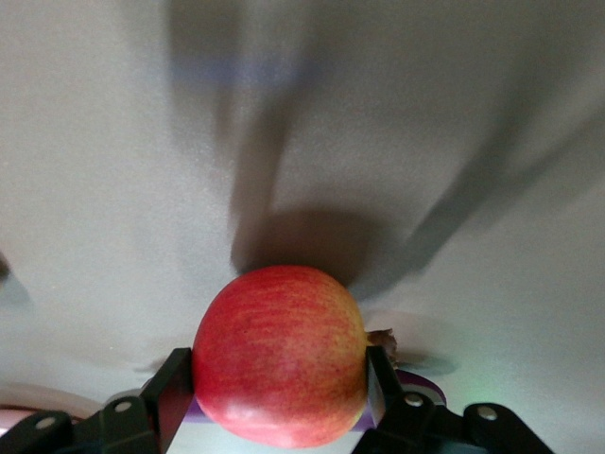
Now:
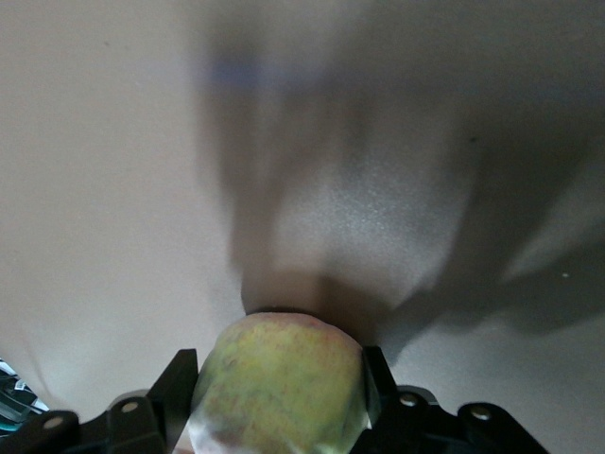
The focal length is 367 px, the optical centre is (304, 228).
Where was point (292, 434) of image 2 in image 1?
out of view
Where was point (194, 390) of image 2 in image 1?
on the gripper
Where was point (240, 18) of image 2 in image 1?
out of view
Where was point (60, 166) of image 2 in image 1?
out of view
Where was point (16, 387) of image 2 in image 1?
out of view
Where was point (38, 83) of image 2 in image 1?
out of view
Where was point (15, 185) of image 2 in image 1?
out of view
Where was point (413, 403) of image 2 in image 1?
on the gripper
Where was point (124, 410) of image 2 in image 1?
on the gripper
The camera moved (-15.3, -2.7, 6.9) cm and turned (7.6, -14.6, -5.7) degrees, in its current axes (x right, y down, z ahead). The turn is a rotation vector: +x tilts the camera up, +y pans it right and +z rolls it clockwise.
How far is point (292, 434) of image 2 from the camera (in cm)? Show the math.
In image 1: out of view, so can't triangulate
Depth ≈ 11.5 cm
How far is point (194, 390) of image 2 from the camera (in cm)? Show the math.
In image 1: it moves with the camera, so can't triangulate
Depth ≈ 14.3 cm
